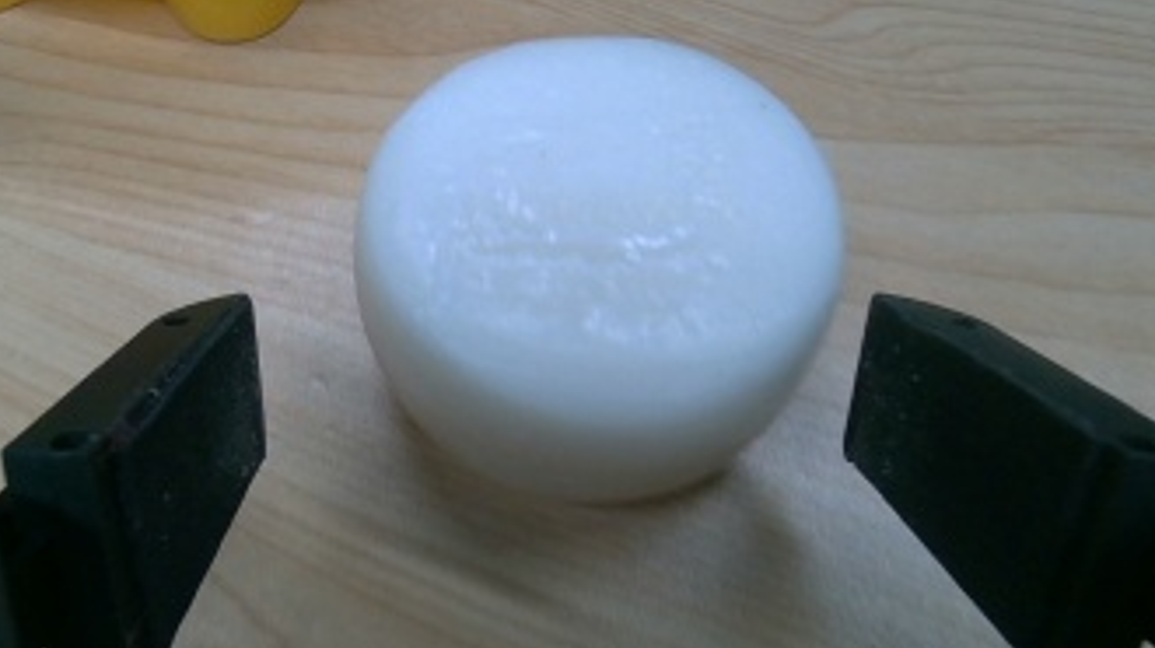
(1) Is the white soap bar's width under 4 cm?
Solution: No.
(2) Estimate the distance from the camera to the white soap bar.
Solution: 9.3 cm.
